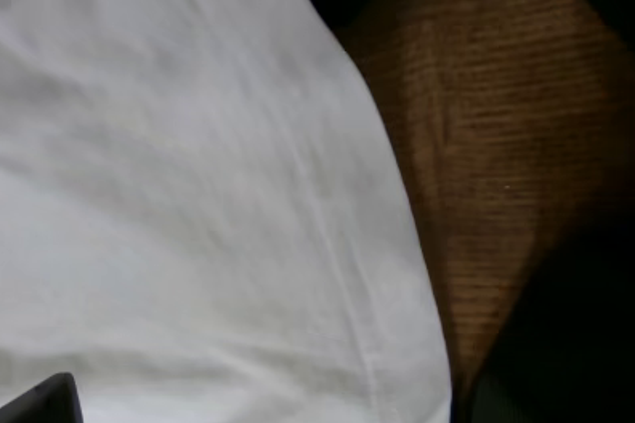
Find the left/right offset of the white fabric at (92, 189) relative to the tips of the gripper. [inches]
left: 2.5 in

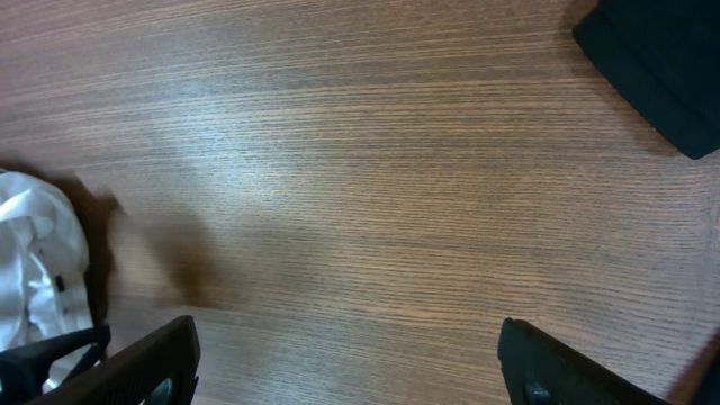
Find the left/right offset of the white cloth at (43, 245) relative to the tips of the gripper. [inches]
left: 9.2 in

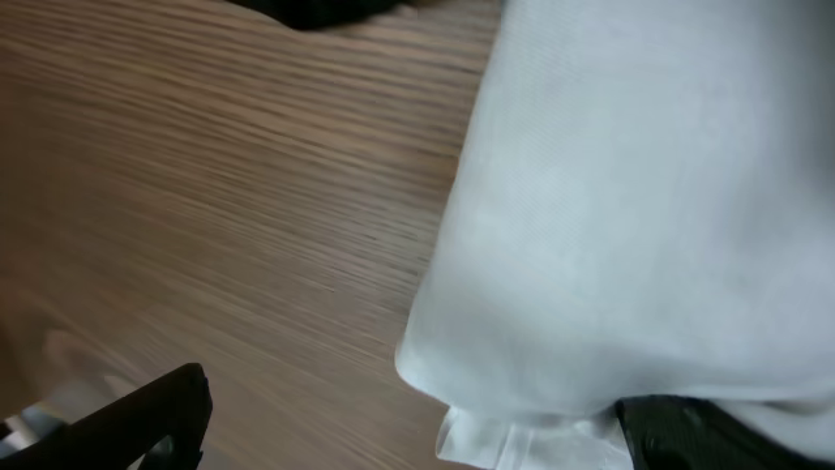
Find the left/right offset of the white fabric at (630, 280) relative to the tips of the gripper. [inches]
right: 1.7 in

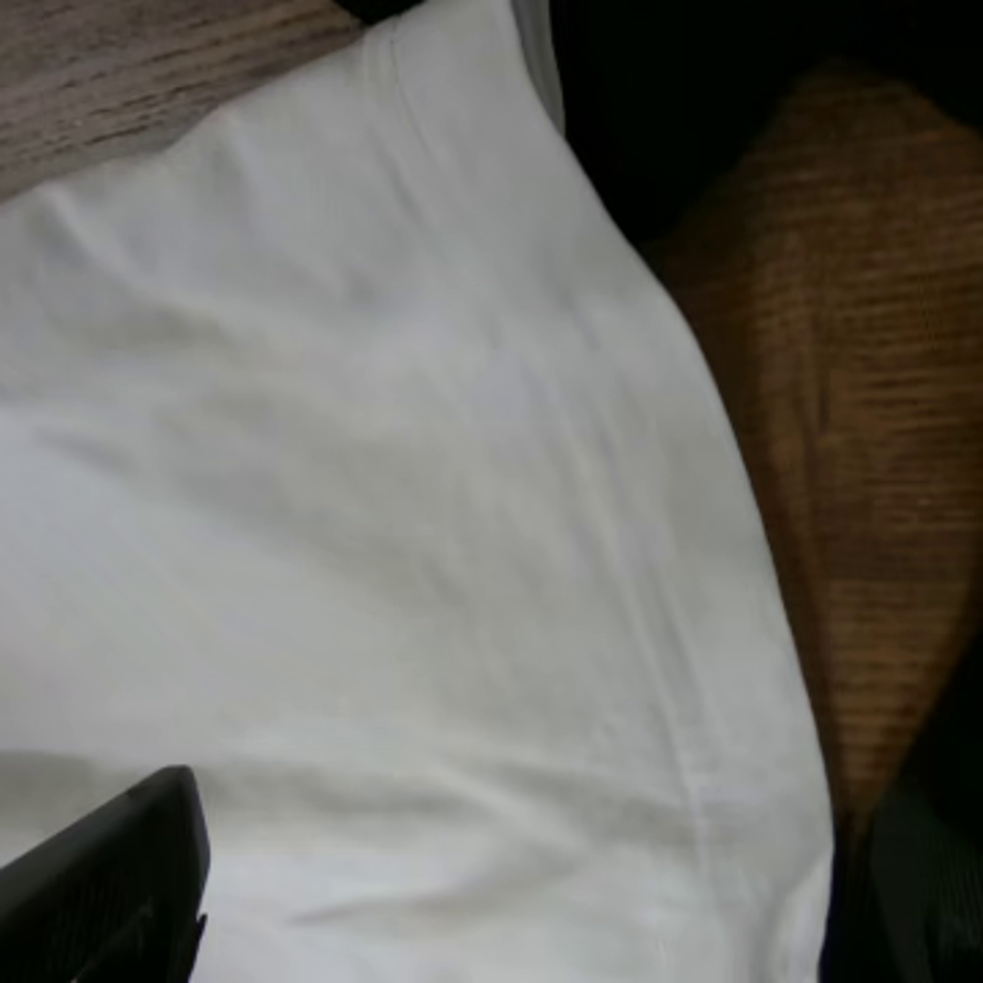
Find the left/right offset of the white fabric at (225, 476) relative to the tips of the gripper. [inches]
left: 2.5 in

